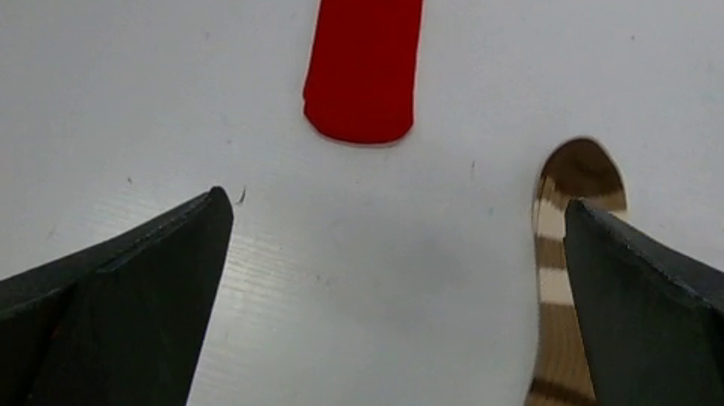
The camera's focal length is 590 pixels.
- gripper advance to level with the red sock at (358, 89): 22.0 centimetres
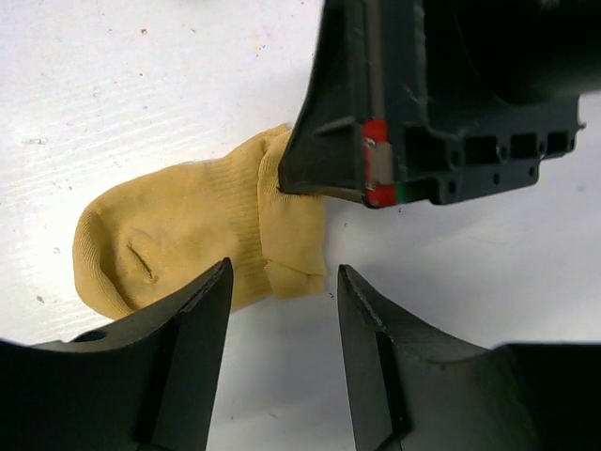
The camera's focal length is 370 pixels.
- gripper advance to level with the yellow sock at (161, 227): 2.6 centimetres
